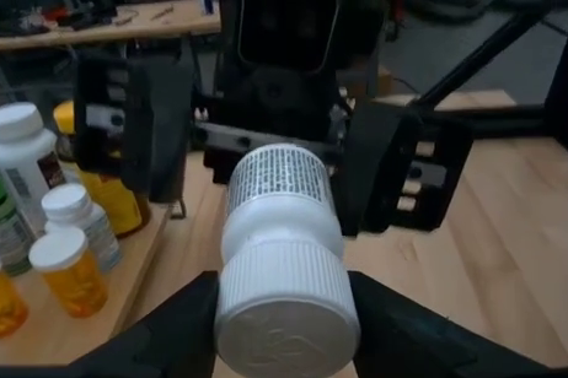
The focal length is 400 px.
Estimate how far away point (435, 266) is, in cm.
40.5
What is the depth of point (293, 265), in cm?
8.8
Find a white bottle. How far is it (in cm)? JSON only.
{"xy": [70, 209], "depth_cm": 33.6}
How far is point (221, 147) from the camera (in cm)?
18.6
